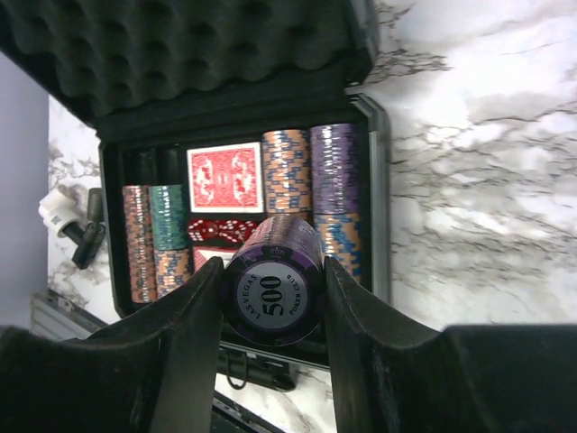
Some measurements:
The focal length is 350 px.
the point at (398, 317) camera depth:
3.3 inches
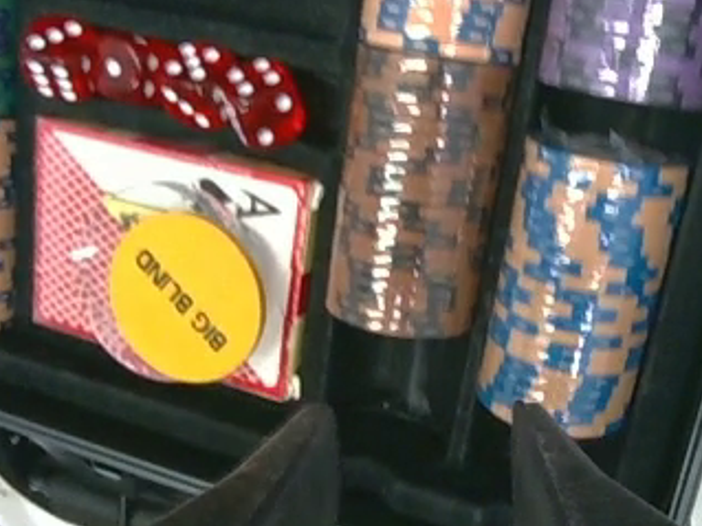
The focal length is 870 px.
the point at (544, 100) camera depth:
8.1 inches
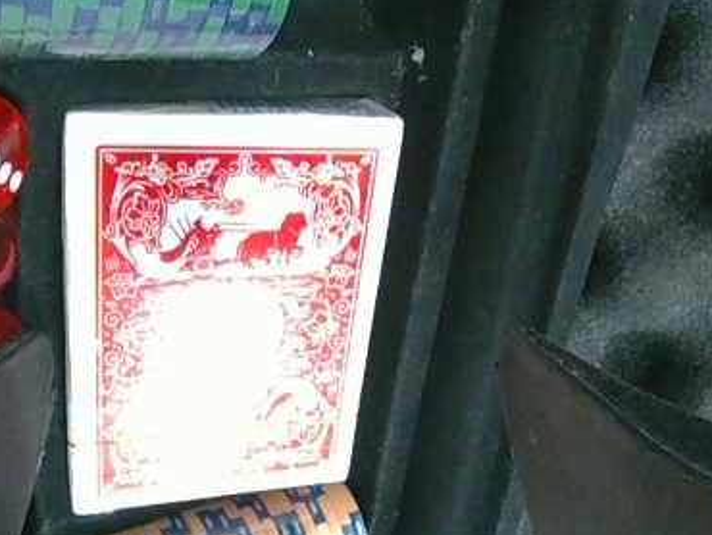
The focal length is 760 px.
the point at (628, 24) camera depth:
5.5 inches
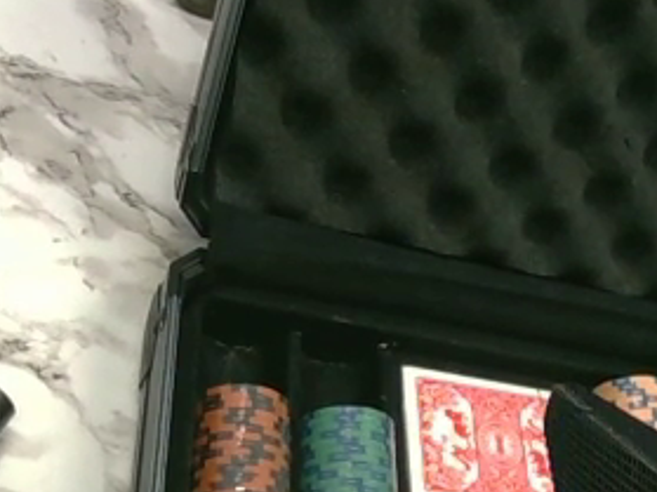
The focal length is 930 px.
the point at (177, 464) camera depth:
13.1 inches
